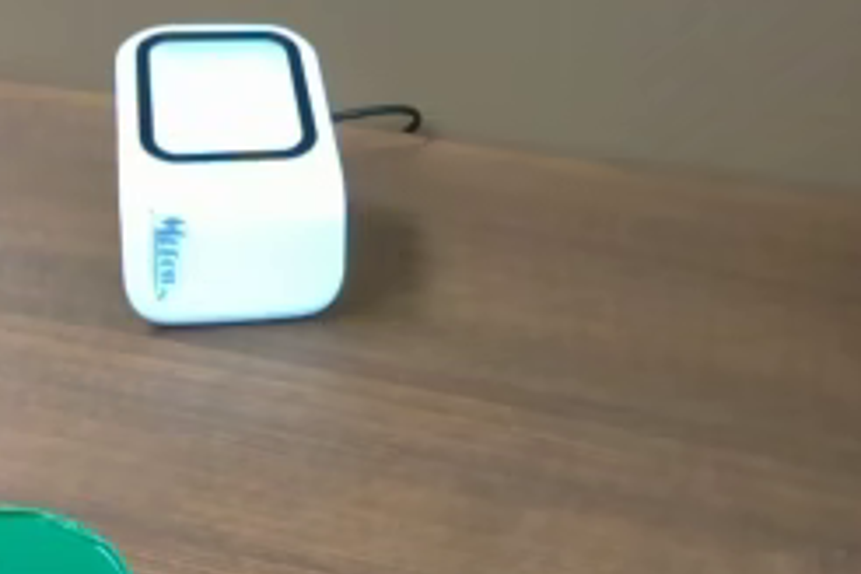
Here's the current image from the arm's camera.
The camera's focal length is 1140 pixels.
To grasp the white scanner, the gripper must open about 3.4 inches.
